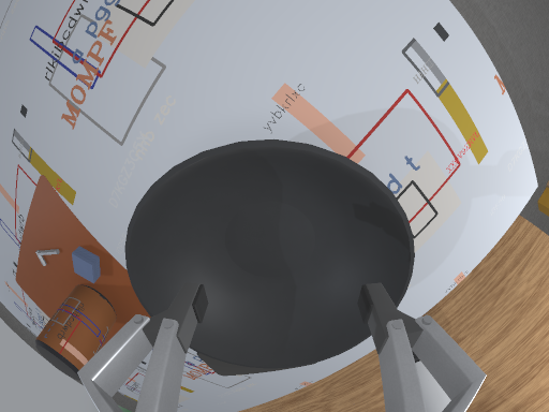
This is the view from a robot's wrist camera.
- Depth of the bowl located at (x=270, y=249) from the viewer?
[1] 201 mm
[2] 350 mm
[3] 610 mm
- [1]
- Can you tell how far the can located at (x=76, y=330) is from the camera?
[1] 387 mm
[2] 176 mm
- [2]
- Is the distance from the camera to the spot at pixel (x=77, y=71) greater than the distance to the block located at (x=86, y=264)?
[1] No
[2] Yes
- [1]
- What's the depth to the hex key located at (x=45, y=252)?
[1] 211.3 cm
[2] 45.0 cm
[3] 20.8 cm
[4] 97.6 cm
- [3]
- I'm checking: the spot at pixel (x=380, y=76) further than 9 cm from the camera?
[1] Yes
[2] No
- [1]
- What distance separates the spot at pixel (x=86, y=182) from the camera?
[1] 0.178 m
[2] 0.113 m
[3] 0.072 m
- [1]
